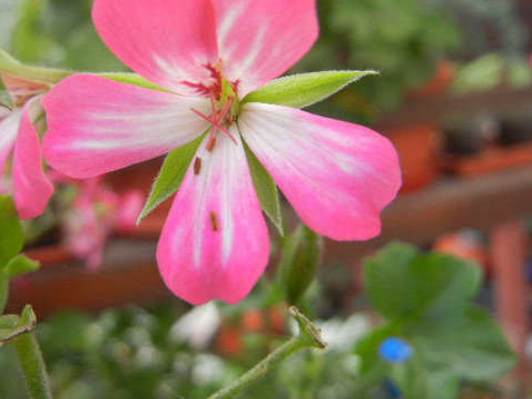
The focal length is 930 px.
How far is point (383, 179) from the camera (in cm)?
10.7
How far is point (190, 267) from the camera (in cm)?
10.9
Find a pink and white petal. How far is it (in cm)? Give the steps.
Position in the image: (215, 228)
Opposite edges: (204, 301), (233, 126)
Size in pixels = sqrt((233 - 204)**2 + (301 - 126)**2) = 177 px
Actual size ~ 2.1 cm
Distance = focal length * actual size / size in pixels = 930 * 2.1 / 177 = 11.0 cm
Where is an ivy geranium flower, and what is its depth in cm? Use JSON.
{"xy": [218, 117], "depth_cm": 12.0}
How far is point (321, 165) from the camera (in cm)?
11.0
